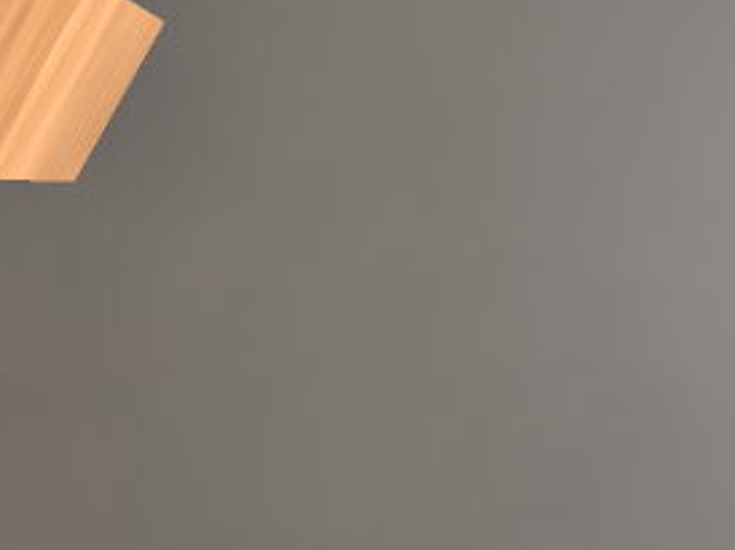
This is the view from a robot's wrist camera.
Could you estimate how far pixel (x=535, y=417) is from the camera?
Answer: About 24.8 cm.
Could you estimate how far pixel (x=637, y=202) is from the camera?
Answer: About 24.1 cm.
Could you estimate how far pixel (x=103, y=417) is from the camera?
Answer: About 26.0 cm.
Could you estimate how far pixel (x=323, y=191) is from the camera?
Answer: About 24.9 cm.
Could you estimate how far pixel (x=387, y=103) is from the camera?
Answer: About 24.6 cm.
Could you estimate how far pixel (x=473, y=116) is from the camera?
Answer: About 24.4 cm.
